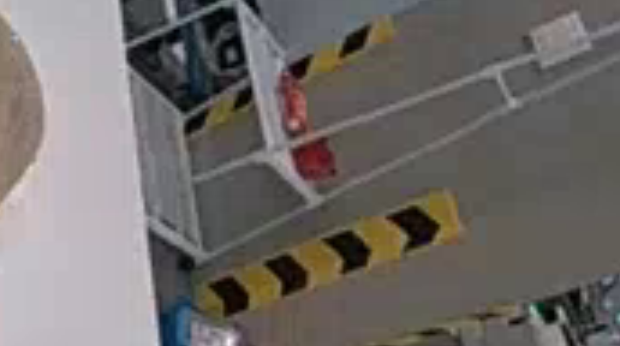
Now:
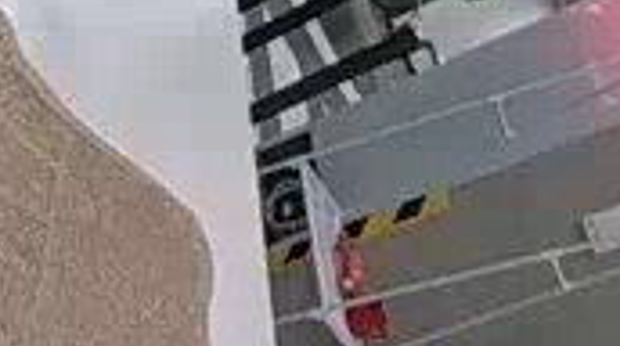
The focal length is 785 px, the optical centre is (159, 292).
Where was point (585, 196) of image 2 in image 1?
[534, 8]
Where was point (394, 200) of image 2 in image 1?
[338, 33]
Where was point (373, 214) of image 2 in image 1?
[317, 51]
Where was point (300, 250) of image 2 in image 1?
[246, 96]
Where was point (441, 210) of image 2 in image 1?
[386, 39]
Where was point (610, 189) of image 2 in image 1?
out of view
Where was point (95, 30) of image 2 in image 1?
out of view
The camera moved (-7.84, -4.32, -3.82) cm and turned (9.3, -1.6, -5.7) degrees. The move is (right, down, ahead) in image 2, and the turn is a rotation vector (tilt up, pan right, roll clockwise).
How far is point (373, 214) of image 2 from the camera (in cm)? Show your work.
Match in image 1: (317, 51)
Lens distortion: small
With the camera's turn undone = (317, 51) rotated by (-9.3, 1.6, 5.7) degrees = (351, 201)
Parallax in x = 351 - 373 = -22 px
Pixels from centre = 351 - 159 = 192 px
Depth = (focal length * move right - pixels from centre * move ahead) / parallax = (785 * (-7.84) - 192 * (-3.82)) / (-22) = (-6154.4 - (-733.44)) / (-22) = -5420.96 / (-22) = 246.4 cm
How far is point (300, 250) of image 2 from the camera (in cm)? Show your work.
Match in image 1: (246, 96)
Lens distortion: small
With the camera's turn undone = (246, 96) rotated by (-9.3, 1.6, 5.7) degrees = (278, 237)
Parallax in x = 278 - 300 = -22 px
Pixels from centre = 278 - 159 = 119 px
Depth = (focal length * move right - pixels from centre * move ahead) / parallax = (785 * (-7.84) - 119 * (-3.82)) / (-22) = (-6154.4 - (-454.58)) / (-22) = -5699.82 / (-22) = 259.1 cm
